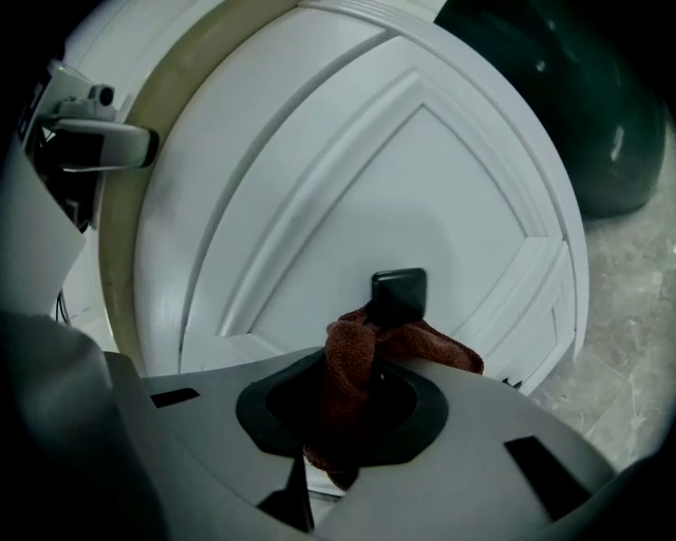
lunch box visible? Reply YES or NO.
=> NO
Find the cloth and give the pixel.
=> (355, 365)
